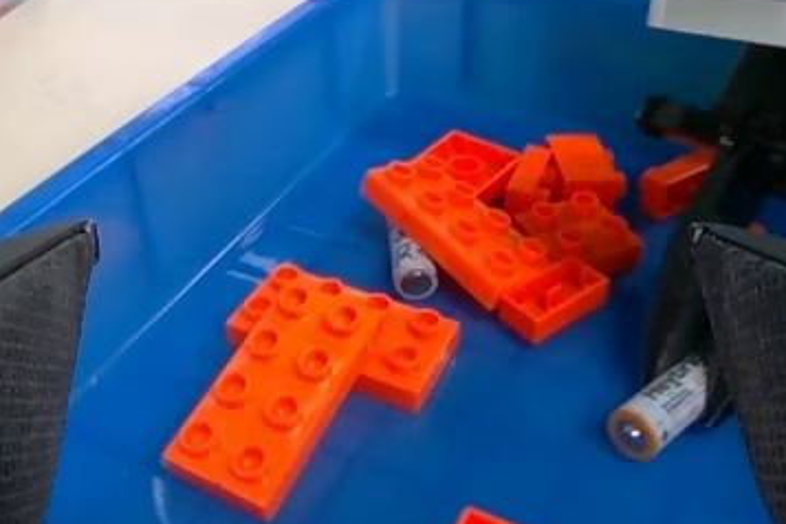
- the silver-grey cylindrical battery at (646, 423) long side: 28 millimeters.
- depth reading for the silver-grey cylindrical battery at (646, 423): 205 millimeters.
